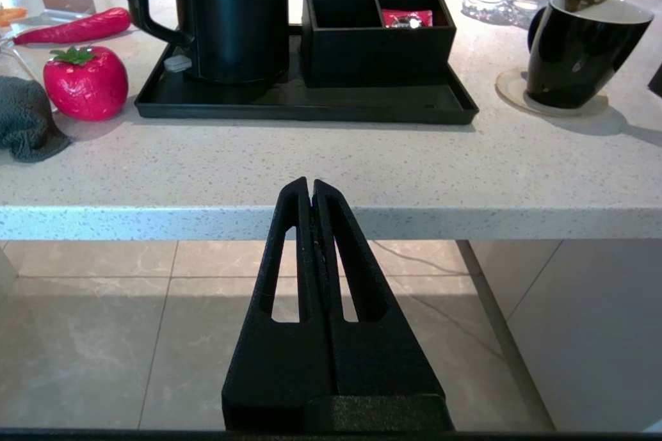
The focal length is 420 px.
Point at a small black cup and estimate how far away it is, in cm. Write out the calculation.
Pixel: (581, 51)
Opposite edges: (539, 22), (616, 71)
Apparent span = √((616 − 539)² + (71 − 22)²) = 91 px
Actual span ≈ 9.2 cm
Distance from the camera = focal length × actual span ÷ apparent span = 420 × 9.2 ÷ 91 = 42.5 cm
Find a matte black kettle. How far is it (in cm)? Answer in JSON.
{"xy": [232, 27], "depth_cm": 46.4}
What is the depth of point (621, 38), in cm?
39.9
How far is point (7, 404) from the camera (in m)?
1.16
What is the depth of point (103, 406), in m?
1.15
